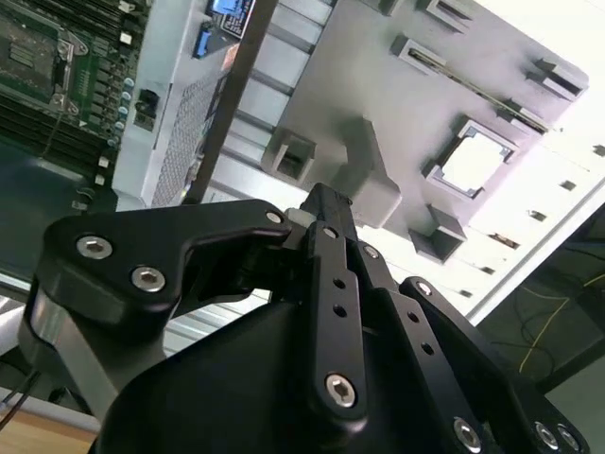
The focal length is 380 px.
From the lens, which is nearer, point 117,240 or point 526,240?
point 117,240

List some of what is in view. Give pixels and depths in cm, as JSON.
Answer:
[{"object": "cpu", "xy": [477, 161], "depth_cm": 33.7}]

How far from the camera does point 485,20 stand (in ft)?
0.96

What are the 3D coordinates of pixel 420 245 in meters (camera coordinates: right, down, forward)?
(0.120, 0.020, 0.376)

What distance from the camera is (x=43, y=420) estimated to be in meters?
0.88

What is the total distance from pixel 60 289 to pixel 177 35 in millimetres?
134

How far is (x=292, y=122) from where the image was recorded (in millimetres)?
346

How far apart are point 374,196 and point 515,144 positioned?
7.84 inches

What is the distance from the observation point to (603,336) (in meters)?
1.56

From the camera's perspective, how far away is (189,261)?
0.09 metres

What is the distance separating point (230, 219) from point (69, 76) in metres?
0.31

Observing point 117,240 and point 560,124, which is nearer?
point 117,240

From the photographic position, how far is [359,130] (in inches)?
12.92

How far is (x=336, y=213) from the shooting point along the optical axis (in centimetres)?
14.4

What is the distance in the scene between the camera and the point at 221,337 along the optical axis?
72mm

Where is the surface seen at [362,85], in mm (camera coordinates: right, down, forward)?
(53, -121, 324)

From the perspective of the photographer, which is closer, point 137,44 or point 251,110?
point 137,44

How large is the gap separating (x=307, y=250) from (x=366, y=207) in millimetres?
127
